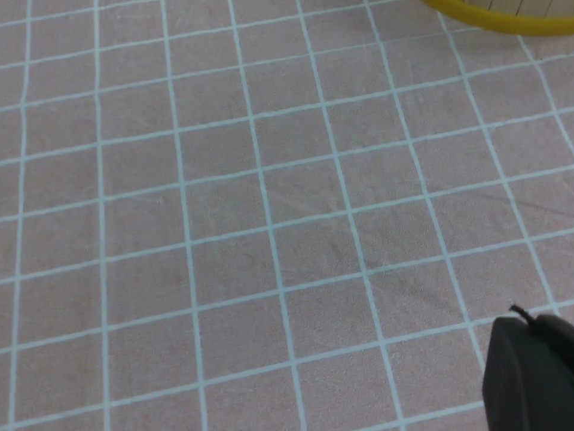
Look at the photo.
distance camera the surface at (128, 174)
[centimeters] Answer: Approx. 34 cm
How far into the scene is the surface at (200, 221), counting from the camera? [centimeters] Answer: Approx. 32 cm
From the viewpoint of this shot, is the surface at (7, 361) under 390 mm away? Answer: Yes
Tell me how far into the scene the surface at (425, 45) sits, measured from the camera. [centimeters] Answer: Approx. 37 cm
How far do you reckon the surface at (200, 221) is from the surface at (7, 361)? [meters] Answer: Approx. 0.12 m
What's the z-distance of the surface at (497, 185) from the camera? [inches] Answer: Approx. 12 in
